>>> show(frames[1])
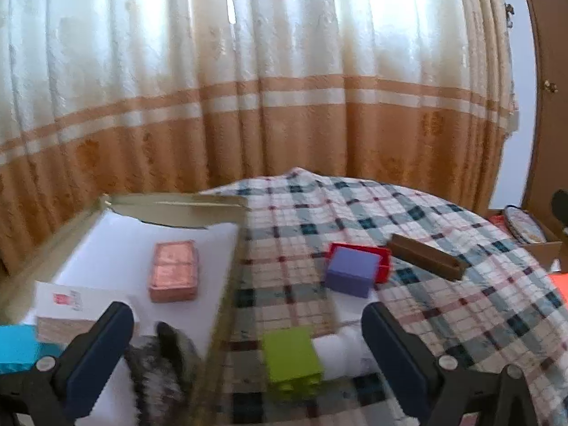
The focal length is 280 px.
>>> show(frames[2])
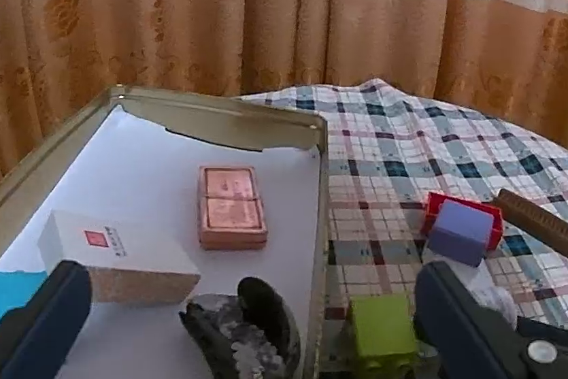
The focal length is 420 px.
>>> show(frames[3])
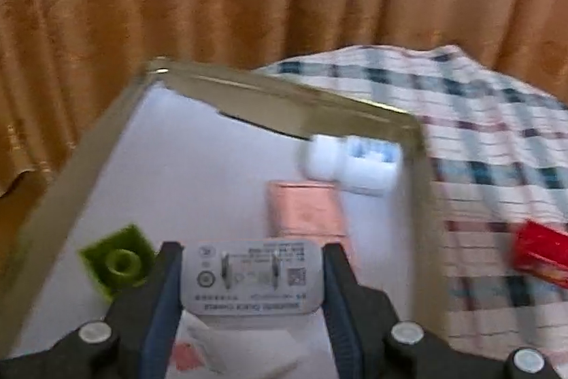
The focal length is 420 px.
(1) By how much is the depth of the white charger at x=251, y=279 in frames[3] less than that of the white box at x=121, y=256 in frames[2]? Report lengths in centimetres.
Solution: 8.9 centimetres
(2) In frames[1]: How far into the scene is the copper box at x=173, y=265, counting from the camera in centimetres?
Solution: 24.9 centimetres
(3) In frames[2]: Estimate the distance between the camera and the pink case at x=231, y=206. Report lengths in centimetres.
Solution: 27.7 centimetres
